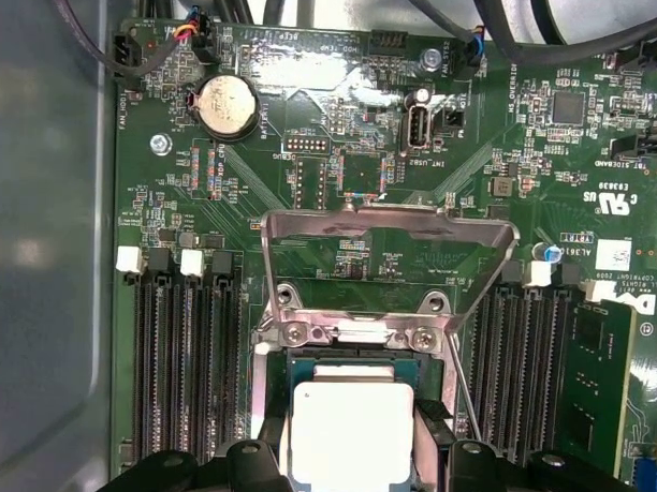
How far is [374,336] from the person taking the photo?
15.5 cm

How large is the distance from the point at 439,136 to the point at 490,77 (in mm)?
28

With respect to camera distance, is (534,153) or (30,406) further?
(534,153)

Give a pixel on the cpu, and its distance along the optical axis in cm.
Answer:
(352,434), 15.1 cm

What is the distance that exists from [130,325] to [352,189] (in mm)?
96

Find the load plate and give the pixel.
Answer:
[393, 214]

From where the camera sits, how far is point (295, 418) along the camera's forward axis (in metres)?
0.15

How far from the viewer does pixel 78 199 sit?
137 millimetres

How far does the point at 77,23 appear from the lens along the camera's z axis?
11.9 cm

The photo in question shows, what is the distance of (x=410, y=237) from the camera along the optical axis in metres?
0.16

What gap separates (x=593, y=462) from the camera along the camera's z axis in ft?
0.45

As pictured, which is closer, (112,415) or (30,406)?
(30,406)

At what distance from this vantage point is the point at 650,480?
159 mm

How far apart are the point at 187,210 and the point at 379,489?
12.5 centimetres

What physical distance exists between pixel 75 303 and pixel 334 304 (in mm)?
87

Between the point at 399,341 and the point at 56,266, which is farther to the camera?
the point at 399,341

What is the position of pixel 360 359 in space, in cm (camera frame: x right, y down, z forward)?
(1.2, 4.2, 15.7)

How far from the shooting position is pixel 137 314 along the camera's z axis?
154 millimetres

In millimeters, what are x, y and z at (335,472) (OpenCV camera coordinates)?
(3, 83, 153)

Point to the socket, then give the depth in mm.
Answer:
(350, 331), 153 mm
